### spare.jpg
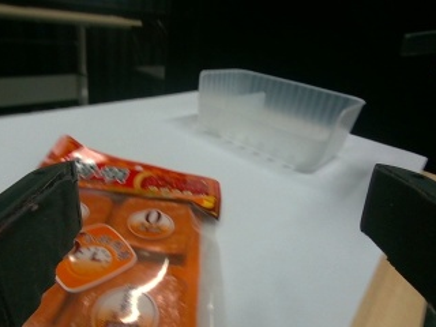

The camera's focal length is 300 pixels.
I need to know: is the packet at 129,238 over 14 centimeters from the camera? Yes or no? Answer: yes
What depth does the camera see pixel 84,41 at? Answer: It's roughly 159.8 centimeters from the lens.
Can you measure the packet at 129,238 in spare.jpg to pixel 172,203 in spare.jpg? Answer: It comes to 6.2 centimeters.
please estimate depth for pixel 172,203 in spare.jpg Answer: 26.2 centimeters or so.
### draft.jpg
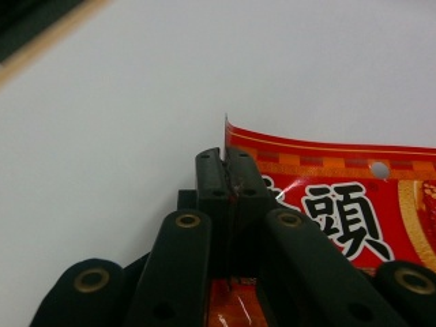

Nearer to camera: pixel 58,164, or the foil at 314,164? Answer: The foil at 314,164, it seems.
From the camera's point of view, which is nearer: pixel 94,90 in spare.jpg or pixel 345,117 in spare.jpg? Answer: Pretty sure it's pixel 345,117 in spare.jpg.
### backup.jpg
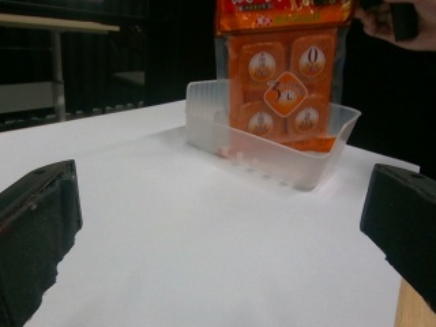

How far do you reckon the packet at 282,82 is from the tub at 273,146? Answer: Somewhere around 9.5 centimeters.
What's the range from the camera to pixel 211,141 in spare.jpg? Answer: About 47.3 centimeters from the camera.
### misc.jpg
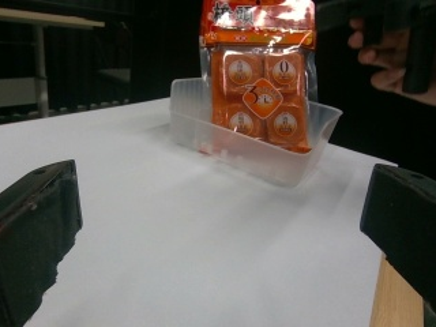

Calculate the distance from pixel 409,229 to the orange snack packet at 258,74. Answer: Around 36.8 centimeters.
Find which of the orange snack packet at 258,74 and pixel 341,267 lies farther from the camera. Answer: The orange snack packet at 258,74 is farther.
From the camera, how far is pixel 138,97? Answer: 157.7 centimeters or so.
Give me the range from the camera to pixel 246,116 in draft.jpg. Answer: Pixel 246,116 in draft.jpg sits about 18.7 centimeters away.
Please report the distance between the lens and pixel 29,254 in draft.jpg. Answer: About 15.6 centimeters from the camera.
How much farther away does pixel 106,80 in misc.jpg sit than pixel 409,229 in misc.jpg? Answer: Something like 167.6 centimeters.
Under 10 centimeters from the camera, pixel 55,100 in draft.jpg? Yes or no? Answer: no
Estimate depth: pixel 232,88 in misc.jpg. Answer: 42.9 centimeters, roughly.
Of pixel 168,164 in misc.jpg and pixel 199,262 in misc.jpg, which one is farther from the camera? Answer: That's pixel 168,164 in misc.jpg.
